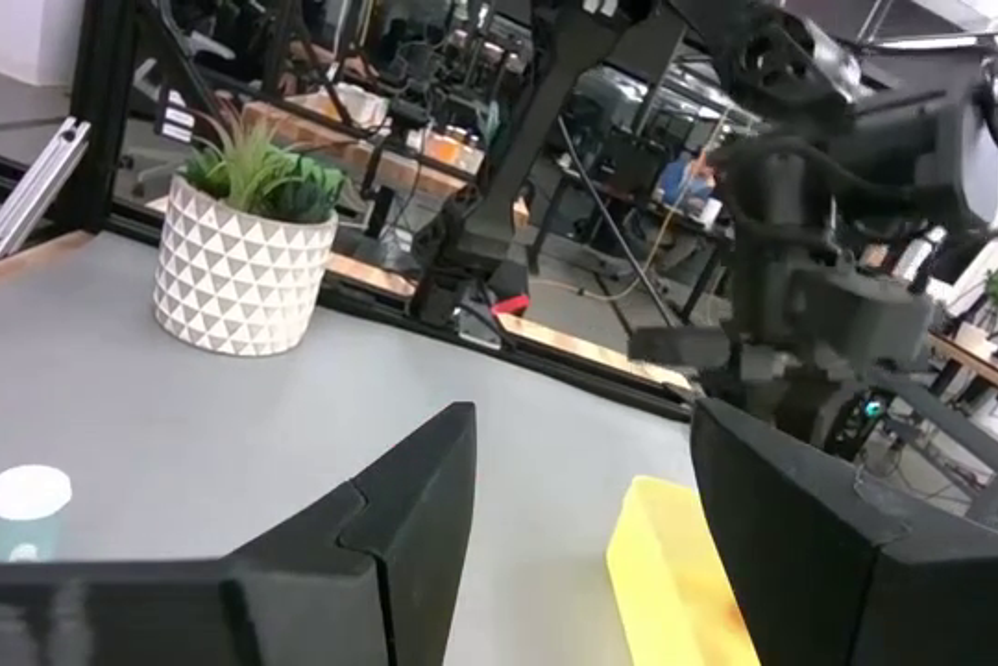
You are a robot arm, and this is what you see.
[request] Would the white cap at column 28, row 496 sit on the right once the photo is rotated through 180 degrees?
[reply] yes
[request] In a depth map coloured red for near and blue for far, would the potted green plant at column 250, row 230 be redder than the white cap at column 28, row 496?
[reply] no
[request] With x growing to the right, is centre_x minus the potted green plant's x less than zero?
[reply] no
[request] In the picture, is moving to the potted green plant from the centre a move away from or towards the left edge?
[reply] towards
